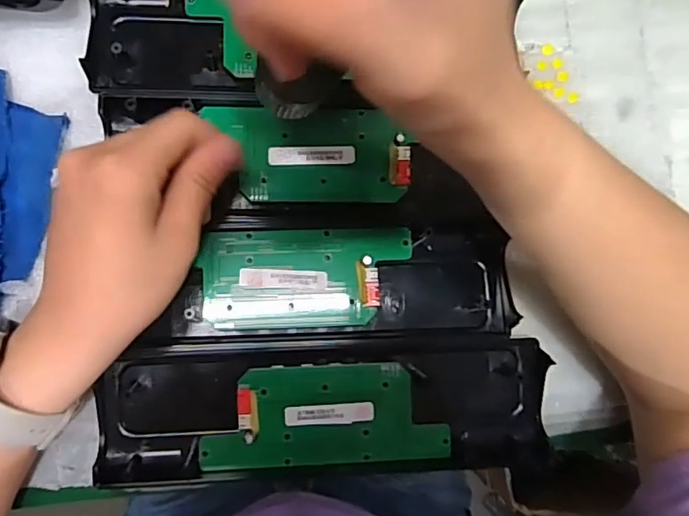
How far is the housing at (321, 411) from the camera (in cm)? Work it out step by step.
Edges: (98, 422), (541, 394)
True span ≈ 24.8 cm
Span in the image = √((541 - 98)² + (422 - 394)²) = 444 px
Focal length ≈ 520 px
Distance from the camera = focal length · true span / span in the image = 520 · 24.8 / 444 = 29.0 cm
